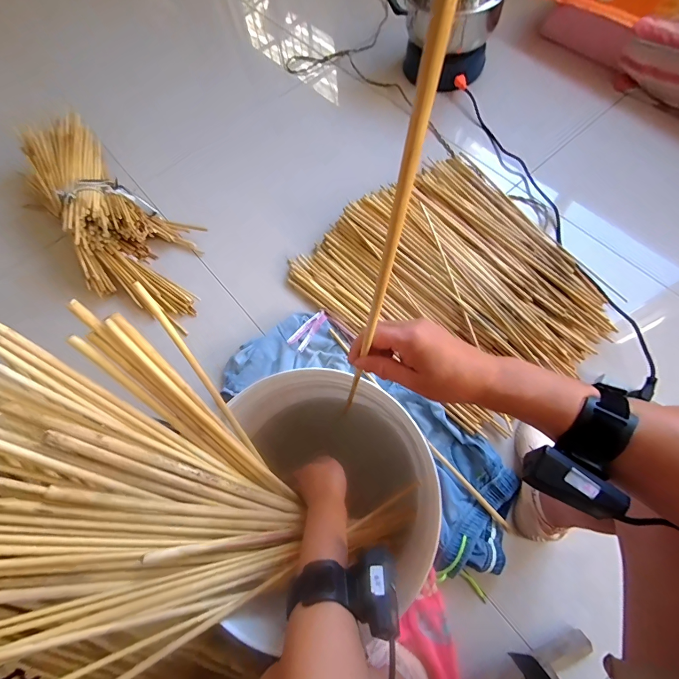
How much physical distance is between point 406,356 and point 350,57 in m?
1.327

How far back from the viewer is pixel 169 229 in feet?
3.340

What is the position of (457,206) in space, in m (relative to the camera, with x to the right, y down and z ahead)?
(0.311, -0.350, 0.931)

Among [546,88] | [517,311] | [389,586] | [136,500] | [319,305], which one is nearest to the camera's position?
[389,586]

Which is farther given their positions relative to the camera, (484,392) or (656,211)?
(656,211)

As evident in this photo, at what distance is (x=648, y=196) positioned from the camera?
1.378m

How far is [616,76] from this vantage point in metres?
1.119

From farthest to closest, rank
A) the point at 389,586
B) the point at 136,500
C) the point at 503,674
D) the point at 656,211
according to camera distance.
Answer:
the point at 656,211 → the point at 503,674 → the point at 136,500 → the point at 389,586

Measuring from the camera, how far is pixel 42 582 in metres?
0.325

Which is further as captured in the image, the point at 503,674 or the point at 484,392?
the point at 503,674

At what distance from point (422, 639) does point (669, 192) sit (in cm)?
164.1

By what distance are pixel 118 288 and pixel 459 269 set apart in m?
0.891

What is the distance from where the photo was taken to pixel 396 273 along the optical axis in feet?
2.844

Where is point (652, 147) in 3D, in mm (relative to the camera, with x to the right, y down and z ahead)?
(1039, -637, 1173)

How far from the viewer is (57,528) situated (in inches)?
13.17

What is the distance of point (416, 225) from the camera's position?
2.915ft

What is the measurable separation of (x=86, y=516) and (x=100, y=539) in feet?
0.092

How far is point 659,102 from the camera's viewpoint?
3.524 feet

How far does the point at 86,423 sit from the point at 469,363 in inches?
14.94

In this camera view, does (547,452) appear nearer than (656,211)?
Yes

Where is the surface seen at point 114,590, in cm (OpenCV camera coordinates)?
(-21.9, 24.5, 34.5)

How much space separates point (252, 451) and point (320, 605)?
0.671ft

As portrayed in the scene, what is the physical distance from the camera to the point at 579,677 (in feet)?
1.930
